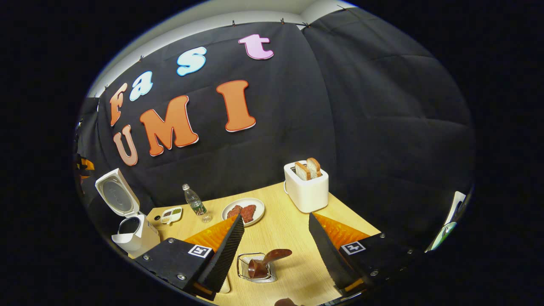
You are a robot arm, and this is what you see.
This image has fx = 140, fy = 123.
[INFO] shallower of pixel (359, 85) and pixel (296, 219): Pixel (296, 219).
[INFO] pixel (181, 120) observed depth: 22.3 inches.
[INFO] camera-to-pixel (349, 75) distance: 20.1 inches.
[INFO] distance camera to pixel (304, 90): 26.1 inches.
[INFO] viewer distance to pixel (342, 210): 15.6 inches.
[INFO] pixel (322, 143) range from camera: 30.4 inches.
